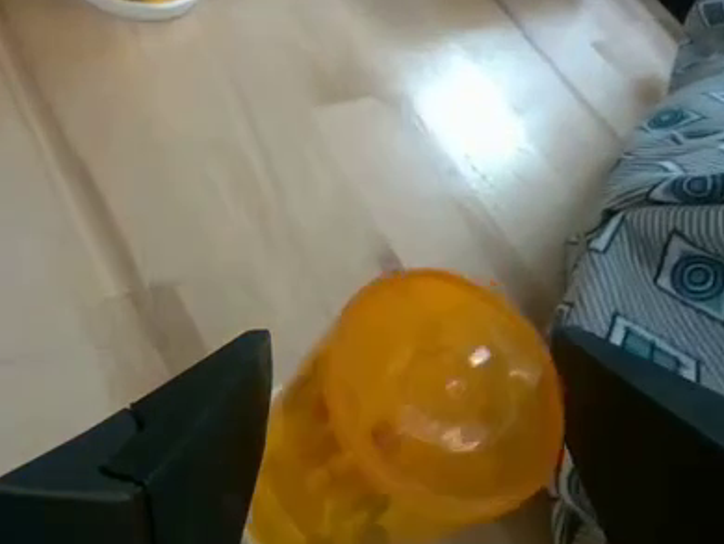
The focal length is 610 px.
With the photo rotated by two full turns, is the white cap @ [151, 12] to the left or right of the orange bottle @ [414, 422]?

Left

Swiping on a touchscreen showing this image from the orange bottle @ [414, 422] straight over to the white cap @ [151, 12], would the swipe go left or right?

Left

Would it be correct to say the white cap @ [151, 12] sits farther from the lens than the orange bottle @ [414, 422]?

Yes

